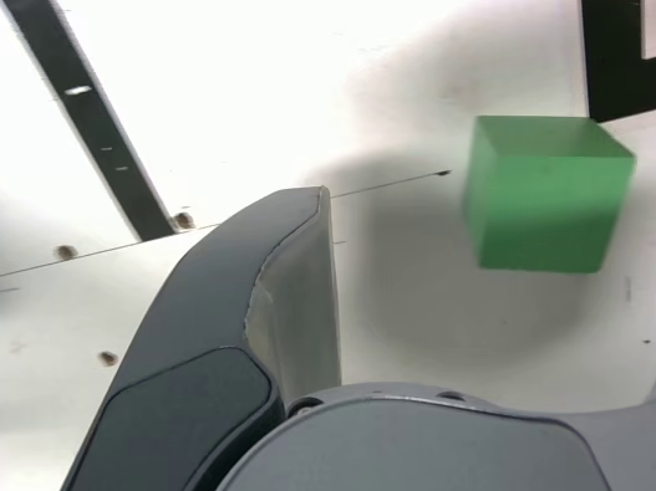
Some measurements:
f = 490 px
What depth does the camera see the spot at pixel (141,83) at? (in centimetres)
around 18.2 cm
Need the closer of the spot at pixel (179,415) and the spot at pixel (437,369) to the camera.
the spot at pixel (179,415)
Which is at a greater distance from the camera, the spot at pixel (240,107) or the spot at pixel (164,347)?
the spot at pixel (240,107)
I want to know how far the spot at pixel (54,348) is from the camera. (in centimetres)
around 26.3 cm
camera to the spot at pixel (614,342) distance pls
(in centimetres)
around 21.8 cm
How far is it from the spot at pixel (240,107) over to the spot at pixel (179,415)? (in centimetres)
around 13.8 cm
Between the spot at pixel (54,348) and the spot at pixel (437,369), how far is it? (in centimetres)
around 20.5 cm
